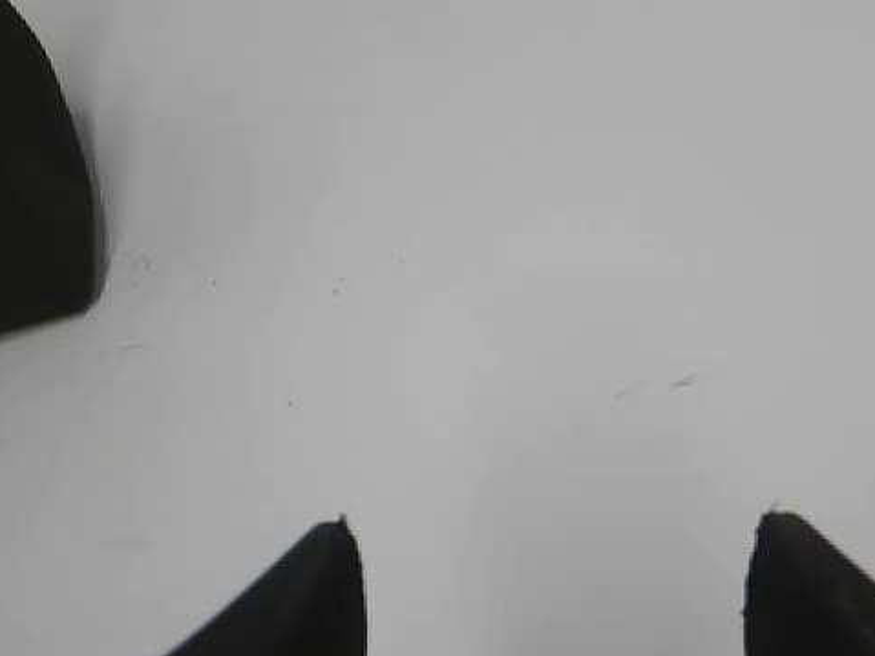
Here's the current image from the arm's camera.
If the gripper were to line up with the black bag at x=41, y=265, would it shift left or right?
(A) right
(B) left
B
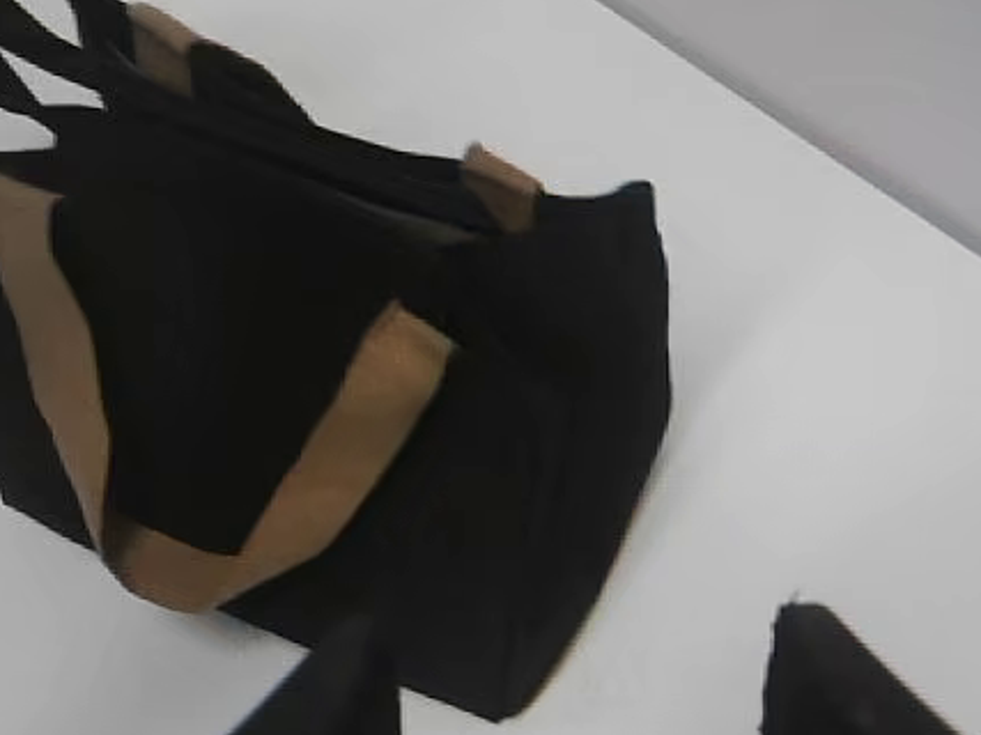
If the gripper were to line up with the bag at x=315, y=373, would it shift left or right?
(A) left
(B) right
A
